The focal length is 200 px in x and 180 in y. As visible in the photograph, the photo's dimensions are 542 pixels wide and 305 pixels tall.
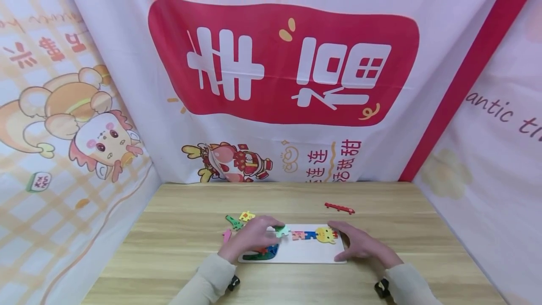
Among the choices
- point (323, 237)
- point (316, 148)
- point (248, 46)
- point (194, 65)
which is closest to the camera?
point (248, 46)

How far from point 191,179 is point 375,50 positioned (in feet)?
2.594

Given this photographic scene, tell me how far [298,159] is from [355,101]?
0.281 m

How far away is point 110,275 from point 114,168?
12.39 inches

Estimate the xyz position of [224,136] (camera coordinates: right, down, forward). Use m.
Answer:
(-0.178, -0.059, 0.711)

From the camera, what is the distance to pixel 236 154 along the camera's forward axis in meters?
0.770

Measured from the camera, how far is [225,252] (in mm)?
479

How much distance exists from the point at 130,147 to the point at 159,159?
13.4 centimetres

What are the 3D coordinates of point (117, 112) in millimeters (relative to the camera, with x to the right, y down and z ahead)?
(-462, -128, 598)

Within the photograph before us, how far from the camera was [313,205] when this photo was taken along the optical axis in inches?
28.53

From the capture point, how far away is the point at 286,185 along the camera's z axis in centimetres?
81.2

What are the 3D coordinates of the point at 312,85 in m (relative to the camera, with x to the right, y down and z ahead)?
(0.101, -0.198, 0.545)

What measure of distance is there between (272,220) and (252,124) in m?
0.322

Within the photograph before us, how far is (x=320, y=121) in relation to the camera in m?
0.621

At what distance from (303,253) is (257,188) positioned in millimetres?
313

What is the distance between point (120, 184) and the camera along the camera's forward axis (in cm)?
60.0

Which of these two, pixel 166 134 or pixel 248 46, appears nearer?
pixel 248 46

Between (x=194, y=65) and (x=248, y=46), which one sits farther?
(x=194, y=65)

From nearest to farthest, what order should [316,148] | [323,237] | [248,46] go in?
[248,46]
[323,237]
[316,148]

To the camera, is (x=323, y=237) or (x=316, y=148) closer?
(x=323, y=237)

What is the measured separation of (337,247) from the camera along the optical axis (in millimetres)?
592

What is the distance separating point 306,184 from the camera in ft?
2.689

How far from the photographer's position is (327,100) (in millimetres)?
572
